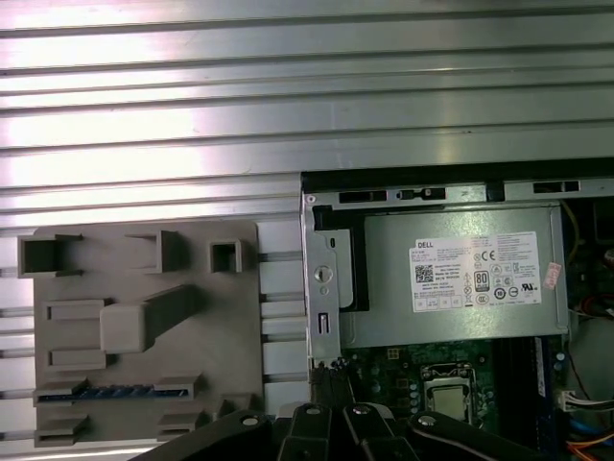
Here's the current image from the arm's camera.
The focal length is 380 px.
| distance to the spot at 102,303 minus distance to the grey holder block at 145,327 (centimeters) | 12.1 |
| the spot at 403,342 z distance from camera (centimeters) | 22.0 |
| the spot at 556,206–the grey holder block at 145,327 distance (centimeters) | 26.0 |
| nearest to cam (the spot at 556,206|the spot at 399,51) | spot at 556,206 |
